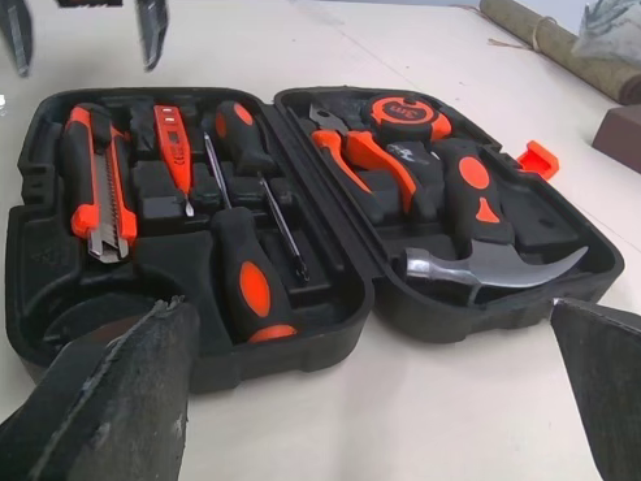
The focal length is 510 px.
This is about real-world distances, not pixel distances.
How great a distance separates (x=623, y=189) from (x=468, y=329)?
0.851 feet

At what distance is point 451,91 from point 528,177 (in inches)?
9.39

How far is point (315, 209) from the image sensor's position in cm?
27.3

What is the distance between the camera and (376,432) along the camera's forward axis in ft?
0.64

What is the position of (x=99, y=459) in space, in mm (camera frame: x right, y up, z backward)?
(-25, -25, -58)

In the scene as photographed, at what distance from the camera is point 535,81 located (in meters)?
0.59

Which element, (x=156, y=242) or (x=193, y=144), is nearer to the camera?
(x=156, y=242)

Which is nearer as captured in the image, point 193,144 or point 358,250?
point 358,250

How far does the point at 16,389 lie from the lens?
19.3 centimetres

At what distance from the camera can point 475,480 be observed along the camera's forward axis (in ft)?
0.59

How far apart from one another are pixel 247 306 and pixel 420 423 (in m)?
0.09

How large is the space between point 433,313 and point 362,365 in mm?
39

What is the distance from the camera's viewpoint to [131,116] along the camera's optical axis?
339 mm

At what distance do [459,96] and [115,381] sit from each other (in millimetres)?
512

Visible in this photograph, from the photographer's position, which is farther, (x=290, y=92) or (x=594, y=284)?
(x=290, y=92)

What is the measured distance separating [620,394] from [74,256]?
216 mm

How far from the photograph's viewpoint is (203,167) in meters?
0.30

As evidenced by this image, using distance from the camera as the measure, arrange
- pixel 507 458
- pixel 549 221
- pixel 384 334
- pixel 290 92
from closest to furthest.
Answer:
pixel 507 458
pixel 384 334
pixel 549 221
pixel 290 92

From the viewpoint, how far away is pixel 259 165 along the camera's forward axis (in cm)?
30.3

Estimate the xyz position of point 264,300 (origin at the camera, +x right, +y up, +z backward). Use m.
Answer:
(-0.023, -0.025, -0.211)

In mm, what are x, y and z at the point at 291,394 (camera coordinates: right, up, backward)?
(-12, -63, -205)

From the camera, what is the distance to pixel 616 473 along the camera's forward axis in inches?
2.93

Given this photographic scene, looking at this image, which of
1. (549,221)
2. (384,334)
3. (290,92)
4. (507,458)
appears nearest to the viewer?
(507,458)
